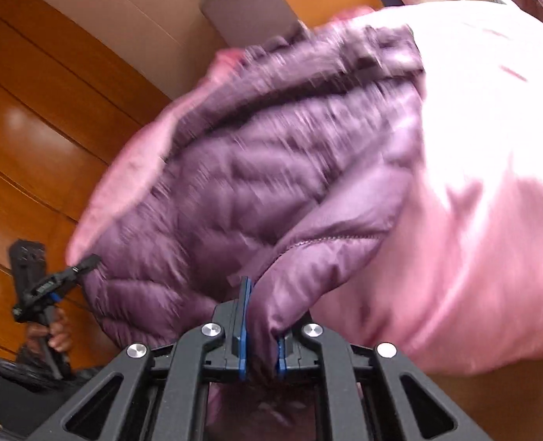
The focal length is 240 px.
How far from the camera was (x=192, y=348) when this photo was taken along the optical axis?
0.221 ft

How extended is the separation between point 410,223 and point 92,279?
0.386m

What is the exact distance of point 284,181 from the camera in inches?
7.75

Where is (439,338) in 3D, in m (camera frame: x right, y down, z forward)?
(0.098, 0.066, 0.102)

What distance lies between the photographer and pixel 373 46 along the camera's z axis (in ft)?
0.675

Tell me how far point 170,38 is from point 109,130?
733mm

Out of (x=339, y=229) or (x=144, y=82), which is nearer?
(x=339, y=229)

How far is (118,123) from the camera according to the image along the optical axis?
123.2 cm

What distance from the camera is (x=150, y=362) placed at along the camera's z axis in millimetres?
63

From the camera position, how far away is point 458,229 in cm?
11.5

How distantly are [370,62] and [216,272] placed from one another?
0.259 meters

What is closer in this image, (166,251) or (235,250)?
(235,250)

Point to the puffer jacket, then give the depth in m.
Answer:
[258, 183], 0.209 m

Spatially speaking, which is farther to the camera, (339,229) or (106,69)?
(106,69)

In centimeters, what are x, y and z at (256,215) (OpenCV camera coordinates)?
(-1.2, -0.4, 19.2)

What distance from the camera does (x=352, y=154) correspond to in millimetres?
173

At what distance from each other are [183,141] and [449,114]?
0.370 meters

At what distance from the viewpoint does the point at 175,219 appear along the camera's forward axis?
259mm
